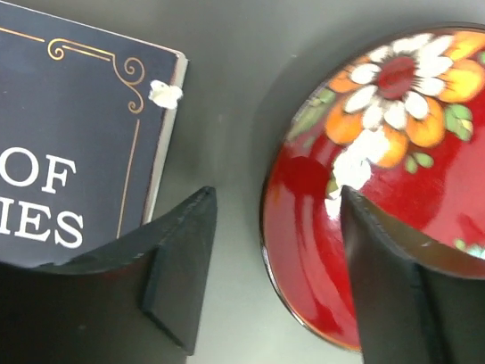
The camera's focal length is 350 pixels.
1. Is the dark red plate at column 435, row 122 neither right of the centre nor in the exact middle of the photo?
no
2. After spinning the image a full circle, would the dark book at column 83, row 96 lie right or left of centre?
left
